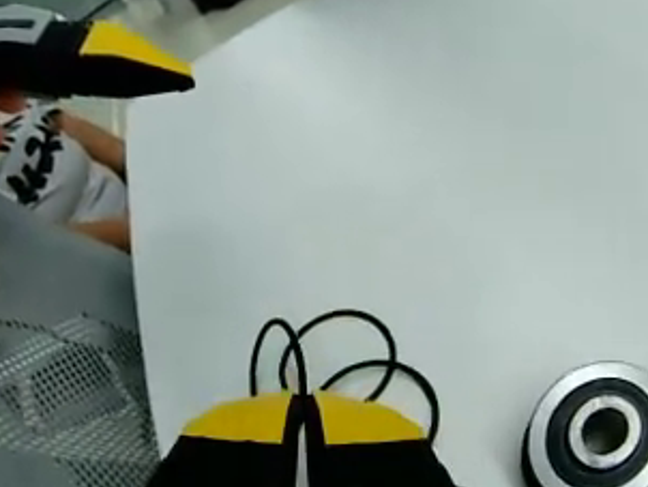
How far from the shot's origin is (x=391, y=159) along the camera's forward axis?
21.8 centimetres

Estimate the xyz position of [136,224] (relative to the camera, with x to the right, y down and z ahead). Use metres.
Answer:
(-0.118, -0.009, 0.271)

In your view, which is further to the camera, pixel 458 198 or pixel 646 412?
pixel 458 198

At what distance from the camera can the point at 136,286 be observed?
23.3cm

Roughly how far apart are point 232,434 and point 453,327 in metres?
0.093

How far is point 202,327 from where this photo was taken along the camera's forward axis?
19.8 cm

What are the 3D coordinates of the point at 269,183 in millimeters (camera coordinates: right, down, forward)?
(-30, -32, 245)

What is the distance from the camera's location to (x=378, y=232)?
0.634 ft

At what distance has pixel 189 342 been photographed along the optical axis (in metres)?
0.194

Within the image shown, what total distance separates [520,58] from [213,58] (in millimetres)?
295

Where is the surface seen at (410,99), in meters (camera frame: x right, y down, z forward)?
(0.049, -0.079, 0.243)

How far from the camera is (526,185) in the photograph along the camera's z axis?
17.6 centimetres

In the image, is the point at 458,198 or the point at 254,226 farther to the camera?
the point at 254,226

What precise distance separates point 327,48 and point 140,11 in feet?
13.905

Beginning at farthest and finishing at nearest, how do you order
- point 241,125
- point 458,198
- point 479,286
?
point 241,125 → point 458,198 → point 479,286

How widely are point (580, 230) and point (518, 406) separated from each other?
7.0cm

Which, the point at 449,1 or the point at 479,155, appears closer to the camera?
the point at 479,155

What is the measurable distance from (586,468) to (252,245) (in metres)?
0.172

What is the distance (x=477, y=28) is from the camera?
263 millimetres

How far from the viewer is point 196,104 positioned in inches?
13.88

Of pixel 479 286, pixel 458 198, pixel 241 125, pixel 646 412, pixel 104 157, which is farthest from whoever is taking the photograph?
pixel 104 157

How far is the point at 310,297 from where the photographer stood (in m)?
0.186

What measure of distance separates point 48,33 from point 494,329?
20.1cm
